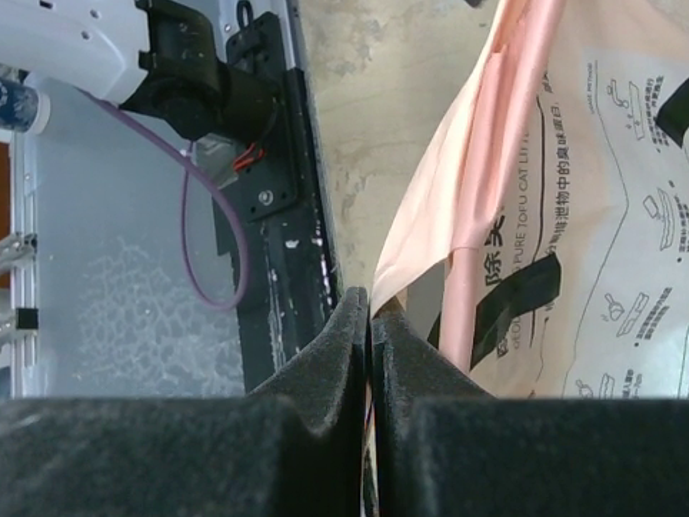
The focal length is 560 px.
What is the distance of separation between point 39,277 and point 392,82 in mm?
602

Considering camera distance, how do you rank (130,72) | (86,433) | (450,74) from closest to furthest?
(86,433), (130,72), (450,74)

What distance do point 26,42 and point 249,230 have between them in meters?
0.24

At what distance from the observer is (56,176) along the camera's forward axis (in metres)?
0.79

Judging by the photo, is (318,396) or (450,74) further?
(450,74)

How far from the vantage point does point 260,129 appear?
504 mm

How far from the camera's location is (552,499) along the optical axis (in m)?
0.03

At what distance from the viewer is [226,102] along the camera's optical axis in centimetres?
46.2

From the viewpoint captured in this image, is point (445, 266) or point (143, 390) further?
point (143, 390)

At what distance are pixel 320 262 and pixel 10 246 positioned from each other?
1.808 feet

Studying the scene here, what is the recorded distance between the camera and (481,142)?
12.1cm

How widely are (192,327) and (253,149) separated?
0.623 ft

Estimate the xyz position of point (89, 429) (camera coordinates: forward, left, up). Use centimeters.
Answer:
(3.5, 1.5, -1.0)

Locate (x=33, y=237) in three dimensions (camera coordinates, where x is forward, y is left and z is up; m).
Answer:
(0.812, 0.440, 0.030)

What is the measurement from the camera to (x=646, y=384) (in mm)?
235

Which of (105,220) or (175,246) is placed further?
(105,220)

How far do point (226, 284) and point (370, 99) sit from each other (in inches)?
8.82

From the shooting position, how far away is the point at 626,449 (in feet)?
0.11

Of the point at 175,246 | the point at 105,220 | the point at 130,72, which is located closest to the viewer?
the point at 130,72

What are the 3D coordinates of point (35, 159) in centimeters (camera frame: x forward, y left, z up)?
(83.7, 45.4, 14.6)

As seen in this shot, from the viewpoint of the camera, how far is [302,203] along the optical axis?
49.4 centimetres

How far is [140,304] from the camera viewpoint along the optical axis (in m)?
0.63

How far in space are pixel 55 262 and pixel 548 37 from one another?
78.3cm
